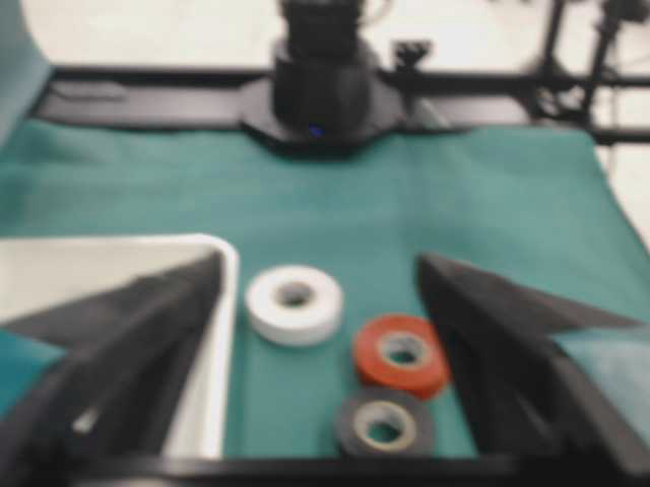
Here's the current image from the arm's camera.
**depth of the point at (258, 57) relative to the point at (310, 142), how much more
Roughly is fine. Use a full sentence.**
Subtracting the depth of the point at (310, 142) from that of the point at (258, 57) gives 188 cm.

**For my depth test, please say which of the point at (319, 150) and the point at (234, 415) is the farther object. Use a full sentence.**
Out of the point at (319, 150) and the point at (234, 415), the one further from the camera is the point at (319, 150).

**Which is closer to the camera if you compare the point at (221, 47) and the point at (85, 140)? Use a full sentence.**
The point at (221, 47) and the point at (85, 140) differ in depth, and the closer of them is the point at (85, 140).

